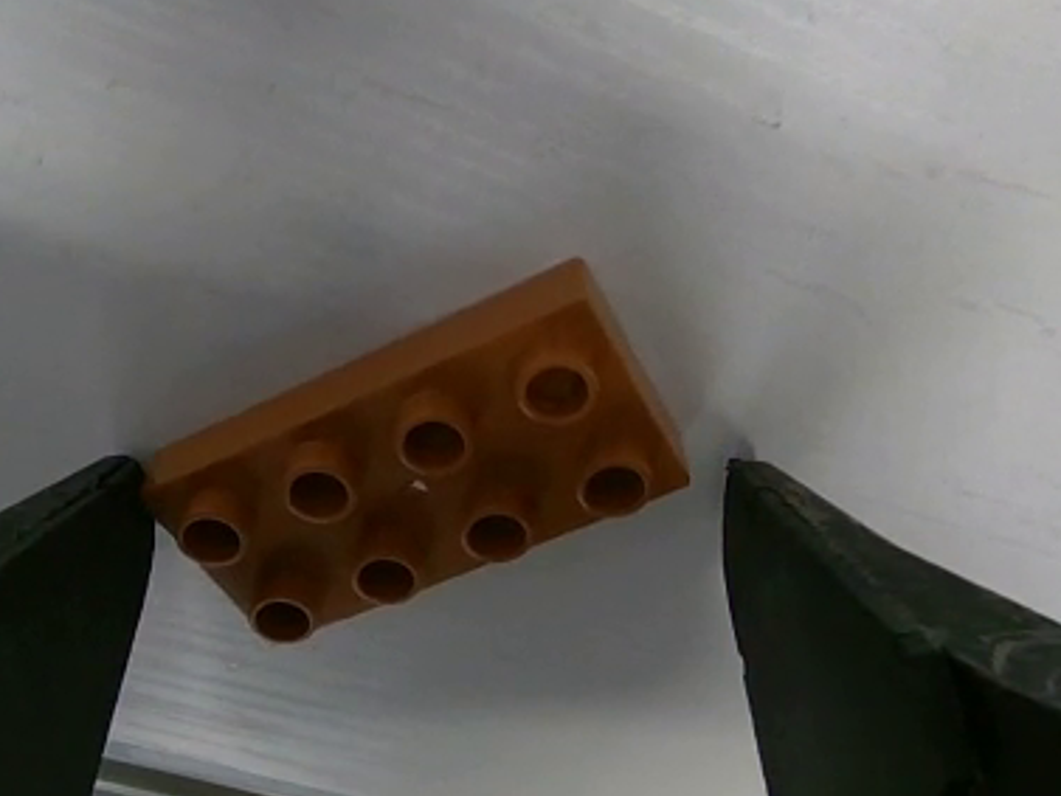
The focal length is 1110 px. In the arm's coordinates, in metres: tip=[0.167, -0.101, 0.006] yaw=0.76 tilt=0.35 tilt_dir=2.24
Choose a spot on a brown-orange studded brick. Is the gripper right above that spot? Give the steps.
Brown-orange studded brick: pixel (507, 426)
Spot straight below the gripper: (431, 483)
Offset right in the picture ≈ 0.010 m
Offset up in the picture ≈ 0.016 m
Picture right, in the arm's axes = (cos(yaw), sin(yaw)) = (cos(0.76), sin(0.76)) = (0.725, 0.689)
Picture up, in the arm's axes = (-sin(yaw), cos(yaw)) = (-0.689, 0.725)
Move = offset right × picture right + offset up × picture up = 0.010 × (0.725, 0.689) + 0.016 × (-0.689, 0.725) = (-0.004, 0.018) m
New position = tip + move = (0.167, -0.101) + (-0.004, 0.018) = (0.163, -0.083) m
Length of the move = √((-0.004)² + 0.018²) = 0.018 m
Lined up (within 0.02 m)? 0.018 < 0.02, so yes
